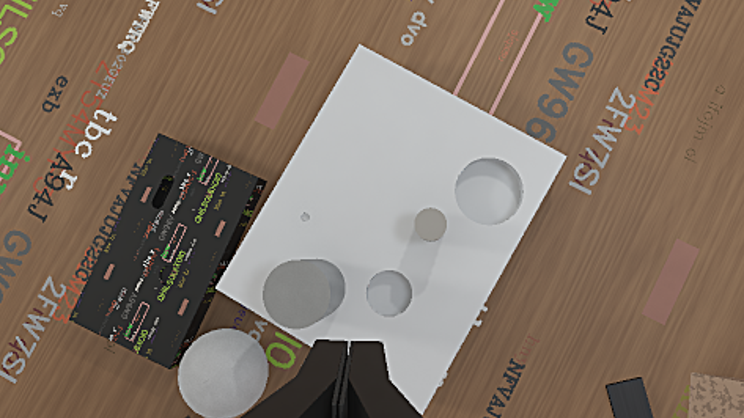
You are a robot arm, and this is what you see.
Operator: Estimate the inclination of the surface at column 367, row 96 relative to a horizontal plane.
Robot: 0 deg
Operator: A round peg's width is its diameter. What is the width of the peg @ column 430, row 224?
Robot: 2.2 cm
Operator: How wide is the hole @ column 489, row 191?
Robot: 5.1 cm
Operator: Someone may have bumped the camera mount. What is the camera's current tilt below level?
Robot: 83 deg
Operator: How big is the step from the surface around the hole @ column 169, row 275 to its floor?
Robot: 0.3 cm
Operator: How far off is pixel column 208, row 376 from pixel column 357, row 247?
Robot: 14.1 cm
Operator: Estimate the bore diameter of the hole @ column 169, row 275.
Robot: 1.7 cm
